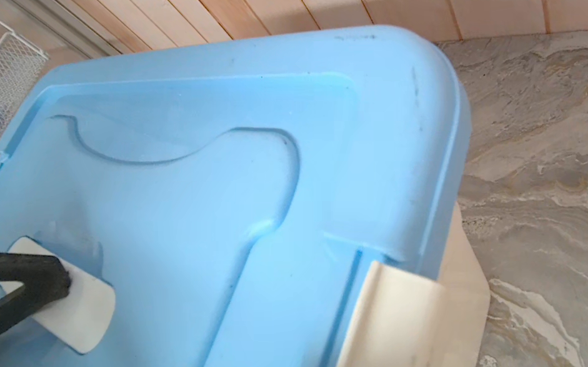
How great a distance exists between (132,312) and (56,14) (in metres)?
0.622

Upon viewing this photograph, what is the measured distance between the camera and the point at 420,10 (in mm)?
344

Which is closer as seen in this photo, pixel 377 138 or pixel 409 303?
pixel 409 303

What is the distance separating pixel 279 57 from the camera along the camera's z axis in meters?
0.160

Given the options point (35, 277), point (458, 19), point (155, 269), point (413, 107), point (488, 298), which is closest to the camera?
point (413, 107)

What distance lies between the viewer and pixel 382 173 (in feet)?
0.358

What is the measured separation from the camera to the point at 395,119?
114 mm

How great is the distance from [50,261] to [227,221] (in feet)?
0.282

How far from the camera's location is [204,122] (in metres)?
0.180

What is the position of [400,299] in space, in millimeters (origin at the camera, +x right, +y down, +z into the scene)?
(25, 25, 93)

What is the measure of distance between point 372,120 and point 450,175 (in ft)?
0.087

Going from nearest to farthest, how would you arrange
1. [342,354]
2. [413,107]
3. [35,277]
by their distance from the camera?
1. [342,354]
2. [413,107]
3. [35,277]

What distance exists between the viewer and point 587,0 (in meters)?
0.264

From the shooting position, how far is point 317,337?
10.5cm

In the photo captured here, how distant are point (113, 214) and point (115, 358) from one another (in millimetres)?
63

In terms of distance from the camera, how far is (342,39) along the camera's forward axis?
0.142 meters

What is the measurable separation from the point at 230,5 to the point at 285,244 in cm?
39.7

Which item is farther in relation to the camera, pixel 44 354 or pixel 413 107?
pixel 44 354

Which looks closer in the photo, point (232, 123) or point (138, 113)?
point (232, 123)

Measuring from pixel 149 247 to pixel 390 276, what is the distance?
0.339 feet

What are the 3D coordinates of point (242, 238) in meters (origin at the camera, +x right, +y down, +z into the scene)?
(-0.015, 0.016, 0.137)

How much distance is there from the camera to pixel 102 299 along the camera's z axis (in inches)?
6.62

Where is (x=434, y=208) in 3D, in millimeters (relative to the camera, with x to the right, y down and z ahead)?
(37, 6, 105)
